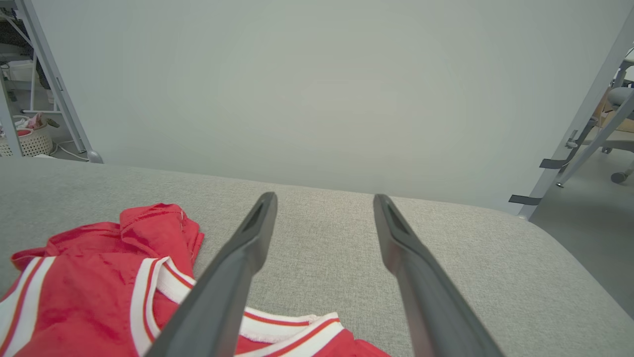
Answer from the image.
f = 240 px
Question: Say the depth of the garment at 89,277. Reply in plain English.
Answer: I'd say 17.5 centimetres.

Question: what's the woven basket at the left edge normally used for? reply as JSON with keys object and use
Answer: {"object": "woven basket", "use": "holding or storing items"}

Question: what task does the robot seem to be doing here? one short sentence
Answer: It seems to be handling or folding a red and white garment.

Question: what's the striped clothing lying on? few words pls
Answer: a grey table surface

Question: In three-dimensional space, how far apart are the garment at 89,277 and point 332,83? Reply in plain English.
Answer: Roughly 44.8 centimetres in a straight line.

